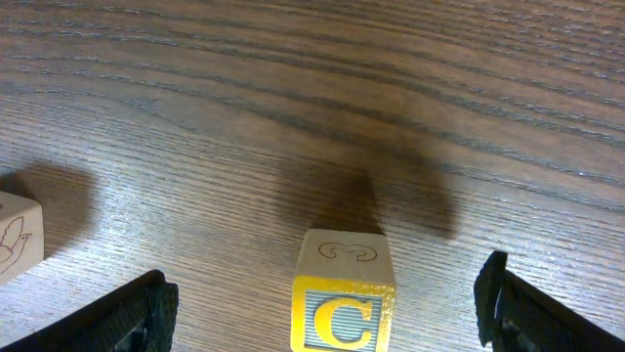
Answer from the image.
Q: What is the depth value of the table at pixel (292, 88)?
A: 104 millimeters
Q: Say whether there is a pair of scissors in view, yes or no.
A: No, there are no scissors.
Q: If I drew a straight line from pixel (262, 82) to pixel (392, 23), how long would it be?
A: 44 millimeters
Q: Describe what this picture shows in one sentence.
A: Two dark gripper fingertips reach in over a dark wood-grain surface, with a yellow-faced letter block between them and part of another pale block at the left edge.
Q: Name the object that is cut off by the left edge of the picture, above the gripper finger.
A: It is a pale block with a line drawing on its side.
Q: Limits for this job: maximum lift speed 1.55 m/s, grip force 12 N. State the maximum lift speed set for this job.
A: The maximum lift speed is 1.55 m/s.
Q: For the log: distance between the pale block at pixel (15, 240) and the table at pixel (292, 88)?
A: 125 millimeters
